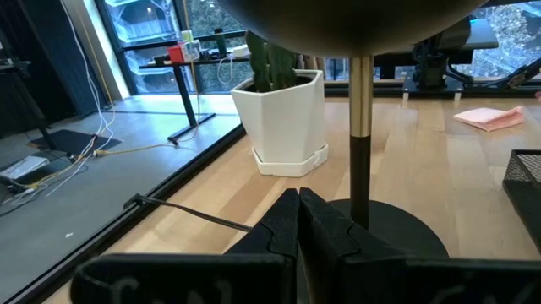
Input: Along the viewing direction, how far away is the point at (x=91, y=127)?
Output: 3.71 m
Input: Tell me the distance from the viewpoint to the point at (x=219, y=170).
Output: 0.48 m
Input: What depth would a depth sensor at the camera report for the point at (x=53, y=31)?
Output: 3.60 m
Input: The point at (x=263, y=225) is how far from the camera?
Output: 0.07 m
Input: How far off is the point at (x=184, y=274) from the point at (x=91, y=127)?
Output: 4.45 m
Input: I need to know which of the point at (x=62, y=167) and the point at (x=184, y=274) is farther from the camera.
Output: the point at (x=62, y=167)
